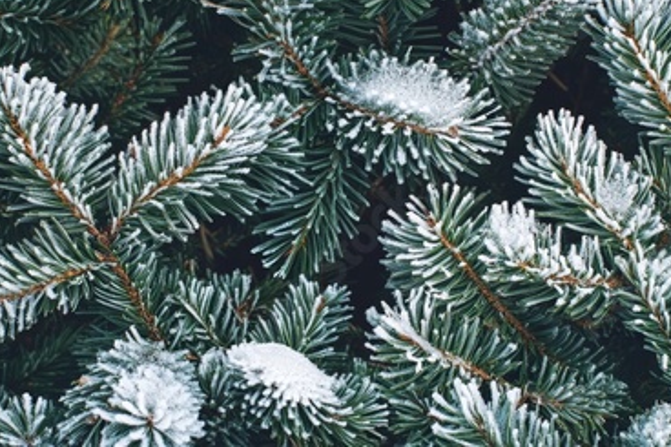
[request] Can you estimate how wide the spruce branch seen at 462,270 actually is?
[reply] approx. 6.2 centimeters
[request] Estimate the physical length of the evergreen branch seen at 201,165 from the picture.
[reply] approx. 10.5 centimeters
